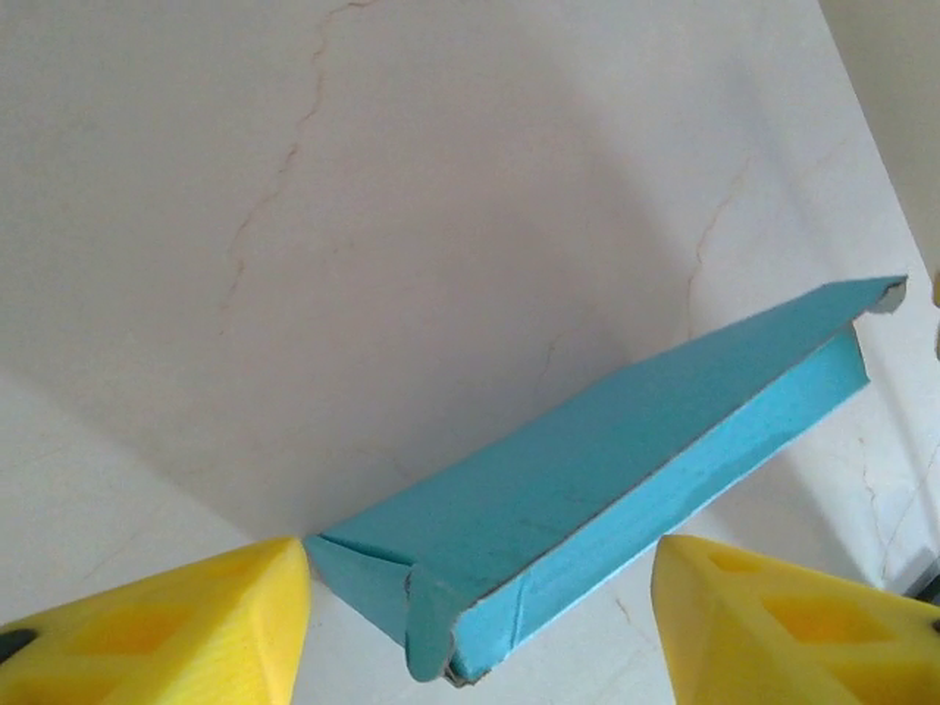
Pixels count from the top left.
### How much farther forward along the gripper's axis is the blue cardboard at (478, 554) than the fingertips?
A) 3.0 cm B) 0.4 cm C) 1.5 cm D) 0.8 cm
A

